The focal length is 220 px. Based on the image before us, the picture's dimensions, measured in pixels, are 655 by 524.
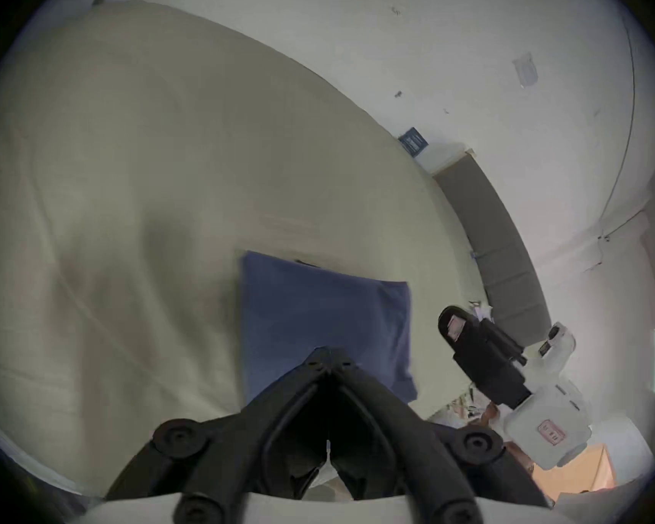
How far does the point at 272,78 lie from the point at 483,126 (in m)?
1.289

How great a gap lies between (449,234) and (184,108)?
0.912 m

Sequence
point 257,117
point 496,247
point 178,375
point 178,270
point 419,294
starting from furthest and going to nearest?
point 496,247, point 419,294, point 257,117, point 178,270, point 178,375

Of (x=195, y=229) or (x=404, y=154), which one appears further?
(x=404, y=154)

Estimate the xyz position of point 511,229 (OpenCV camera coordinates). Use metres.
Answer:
(0.904, -0.160, 0.805)

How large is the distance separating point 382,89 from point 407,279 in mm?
959

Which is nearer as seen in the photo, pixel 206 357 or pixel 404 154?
pixel 206 357

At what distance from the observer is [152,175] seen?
0.149 metres

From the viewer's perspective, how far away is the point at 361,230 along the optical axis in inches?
13.54

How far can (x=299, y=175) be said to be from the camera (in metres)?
0.292

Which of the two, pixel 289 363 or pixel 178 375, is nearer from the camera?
pixel 178 375

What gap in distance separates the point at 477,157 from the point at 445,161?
0.935 ft

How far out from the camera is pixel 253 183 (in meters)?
0.229

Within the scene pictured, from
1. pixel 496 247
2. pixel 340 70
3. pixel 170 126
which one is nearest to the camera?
pixel 170 126

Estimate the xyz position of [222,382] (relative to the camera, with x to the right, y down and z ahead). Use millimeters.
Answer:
(-80, 91, 135)

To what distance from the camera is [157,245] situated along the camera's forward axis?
0.460 feet

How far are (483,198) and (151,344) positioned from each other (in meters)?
1.342

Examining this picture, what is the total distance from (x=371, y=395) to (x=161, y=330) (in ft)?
0.475

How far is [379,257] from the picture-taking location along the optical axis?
352 mm

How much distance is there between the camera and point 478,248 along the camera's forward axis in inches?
35.91

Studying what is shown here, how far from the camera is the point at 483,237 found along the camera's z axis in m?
0.906

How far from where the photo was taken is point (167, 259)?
0.142 metres

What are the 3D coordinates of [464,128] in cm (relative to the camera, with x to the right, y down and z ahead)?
(82.4, -80.7, 97.3)
